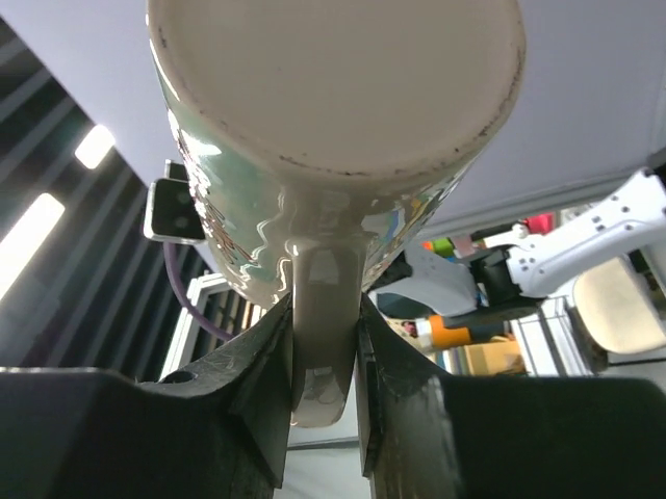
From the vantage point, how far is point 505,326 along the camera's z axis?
2465 millimetres

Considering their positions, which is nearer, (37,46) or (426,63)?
(426,63)

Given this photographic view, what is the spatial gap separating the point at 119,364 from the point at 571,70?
7.357ft

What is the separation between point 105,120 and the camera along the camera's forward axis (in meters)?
0.667

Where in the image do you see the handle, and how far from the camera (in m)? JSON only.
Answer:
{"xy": [324, 313], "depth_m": 0.108}

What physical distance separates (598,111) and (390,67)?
70.1 centimetres

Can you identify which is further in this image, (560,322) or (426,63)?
(560,322)

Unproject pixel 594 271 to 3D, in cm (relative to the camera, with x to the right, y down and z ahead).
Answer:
(86.3, 8.4, 137.8)

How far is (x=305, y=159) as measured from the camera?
7.2cm

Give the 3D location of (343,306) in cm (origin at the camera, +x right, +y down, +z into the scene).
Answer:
(0.1, 1.5, 10.7)

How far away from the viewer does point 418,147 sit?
7.5 cm

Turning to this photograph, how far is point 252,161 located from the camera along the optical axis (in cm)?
7.2

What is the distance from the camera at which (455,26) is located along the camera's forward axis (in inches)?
3.20

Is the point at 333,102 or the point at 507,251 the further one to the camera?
the point at 507,251

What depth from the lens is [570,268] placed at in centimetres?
45.7

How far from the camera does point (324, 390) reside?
119 millimetres

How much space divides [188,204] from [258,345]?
9.01 inches

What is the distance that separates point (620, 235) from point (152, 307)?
243.5 cm
